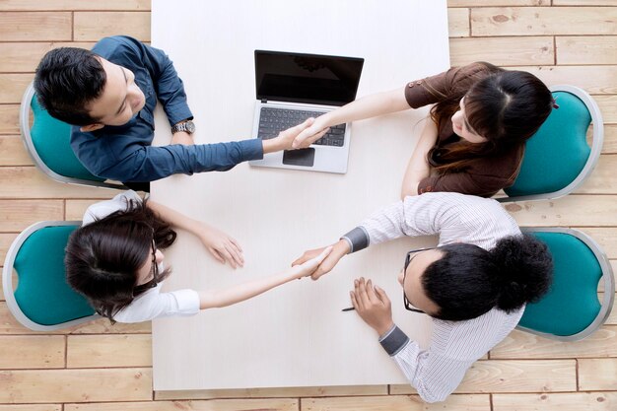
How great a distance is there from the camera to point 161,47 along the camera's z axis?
1.39 meters

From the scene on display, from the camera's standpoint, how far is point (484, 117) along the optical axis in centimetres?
116

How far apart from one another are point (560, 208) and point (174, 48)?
1.65 m

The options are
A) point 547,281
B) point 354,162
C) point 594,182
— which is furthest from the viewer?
point 594,182

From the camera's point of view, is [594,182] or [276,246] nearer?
[276,246]

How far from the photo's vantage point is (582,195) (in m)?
2.01

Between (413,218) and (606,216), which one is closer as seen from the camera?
(413,218)

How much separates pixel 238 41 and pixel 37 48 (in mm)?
1122

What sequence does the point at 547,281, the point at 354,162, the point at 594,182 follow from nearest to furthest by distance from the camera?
the point at 547,281 < the point at 354,162 < the point at 594,182

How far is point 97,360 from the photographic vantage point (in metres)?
1.93

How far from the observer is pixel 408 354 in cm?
130

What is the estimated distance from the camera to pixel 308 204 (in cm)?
137

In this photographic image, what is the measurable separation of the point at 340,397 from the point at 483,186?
1097 mm

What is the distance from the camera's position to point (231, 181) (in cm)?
137

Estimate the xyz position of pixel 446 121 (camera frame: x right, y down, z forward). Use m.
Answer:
(0.40, -0.24, 1.37)

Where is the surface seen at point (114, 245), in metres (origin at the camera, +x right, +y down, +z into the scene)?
(-0.47, 0.10, 1.14)

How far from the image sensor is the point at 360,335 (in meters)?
1.34

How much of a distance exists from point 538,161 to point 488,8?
3.24ft

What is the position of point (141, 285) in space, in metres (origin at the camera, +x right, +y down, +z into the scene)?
(-0.42, 0.20, 1.21)

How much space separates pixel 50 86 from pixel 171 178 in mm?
393

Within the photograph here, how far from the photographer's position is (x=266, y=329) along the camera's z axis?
1.33m

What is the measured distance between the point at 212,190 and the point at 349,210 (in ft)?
1.31
